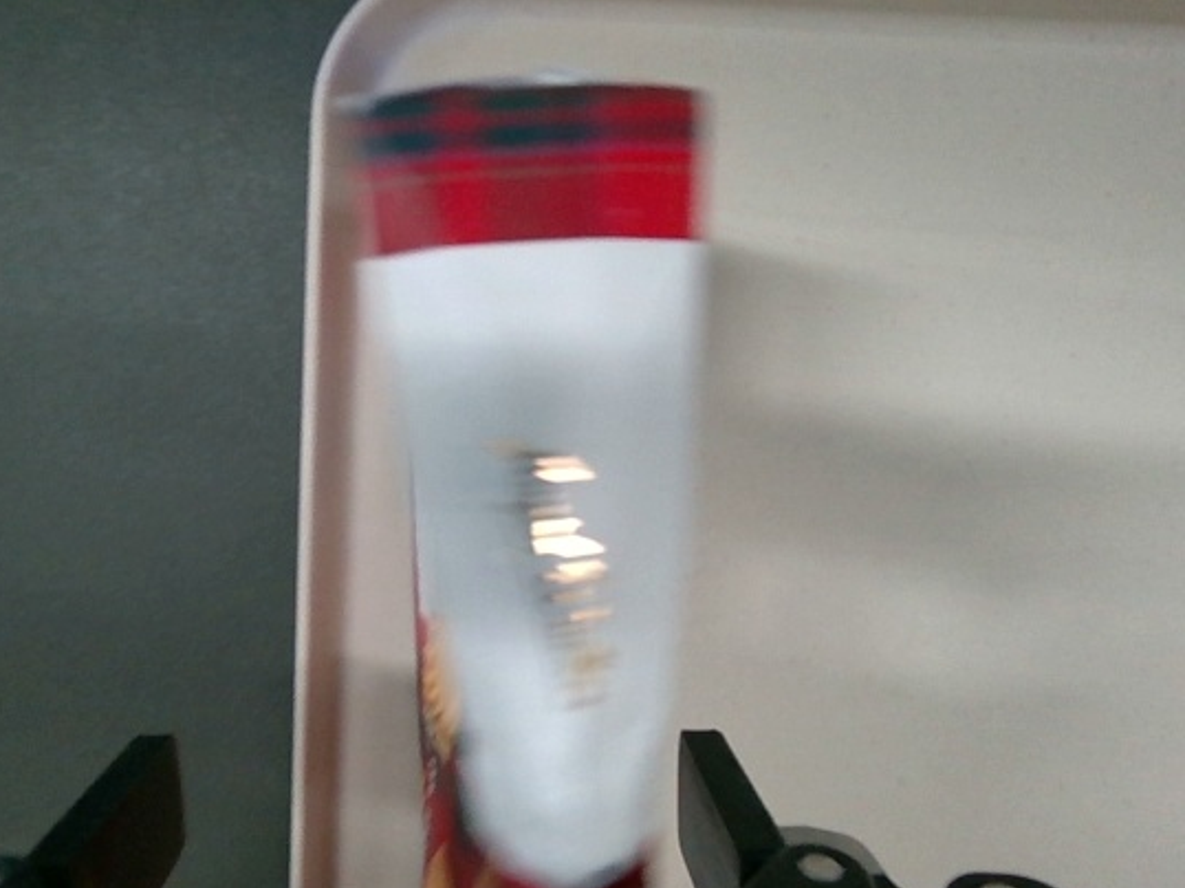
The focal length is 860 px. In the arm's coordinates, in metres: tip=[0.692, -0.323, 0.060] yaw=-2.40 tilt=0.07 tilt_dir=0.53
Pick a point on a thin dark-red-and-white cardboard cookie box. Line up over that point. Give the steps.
Thin dark-red-and-white cardboard cookie box: pixel (536, 523)
Going straight down, the gripper lands at: (452, 645)
Offset right in the image ≈ 0.022 m
Offset up in the image ≈ 0.055 m
Image right, in the arm's axes = (cos(yaw), sin(yaw)) = (cos(-2.40), sin(-2.40)) = (-0.737, -0.675)
Image up, in the arm's axes = (-sin(yaw), cos(yaw)) = (0.675, -0.737)
Move = offset right × image right + offset up × image up = 0.022 × (-0.737, -0.675) + 0.055 × (0.675, -0.737) = (0.021, -0.055) m
Goal = tip + move = (0.692, -0.323) + (0.021, -0.055) = (0.713, -0.378) m
Length of the move = √(0.021² + (-0.055)²) = 0.059 m
Lined up before the move (within 0.02 m)? 0.059 ≥ 0.02, so no
